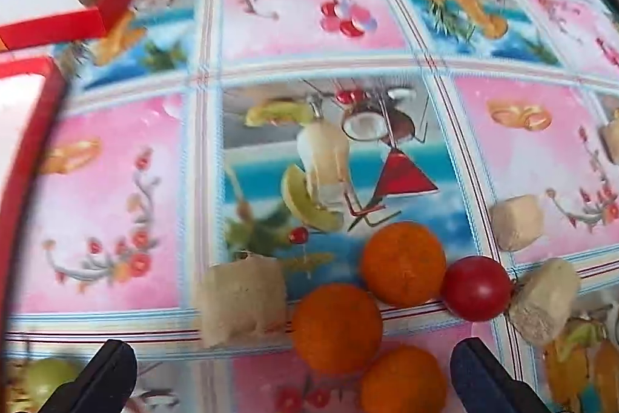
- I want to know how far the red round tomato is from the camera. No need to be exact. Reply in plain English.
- That's 15cm.
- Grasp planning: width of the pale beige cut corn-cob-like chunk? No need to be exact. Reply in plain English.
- 4cm wide.
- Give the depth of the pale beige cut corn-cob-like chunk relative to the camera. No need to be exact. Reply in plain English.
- Close to 16cm.
